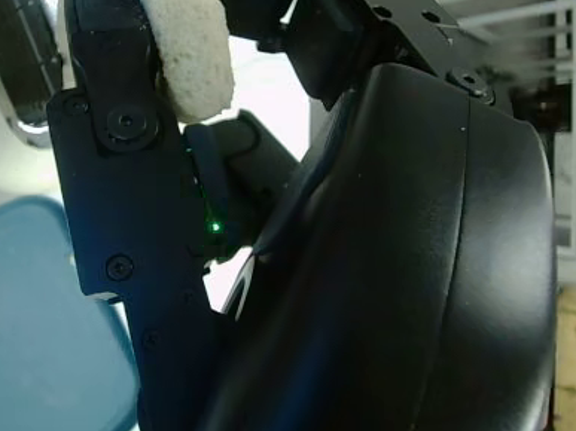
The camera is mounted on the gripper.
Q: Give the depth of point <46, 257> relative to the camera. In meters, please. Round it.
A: 0.35 m
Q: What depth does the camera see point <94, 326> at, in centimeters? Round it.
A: 39 cm
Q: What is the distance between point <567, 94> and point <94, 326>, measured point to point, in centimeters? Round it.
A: 473 cm
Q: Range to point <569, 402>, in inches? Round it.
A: 119 in
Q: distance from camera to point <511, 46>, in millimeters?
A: 4148 mm
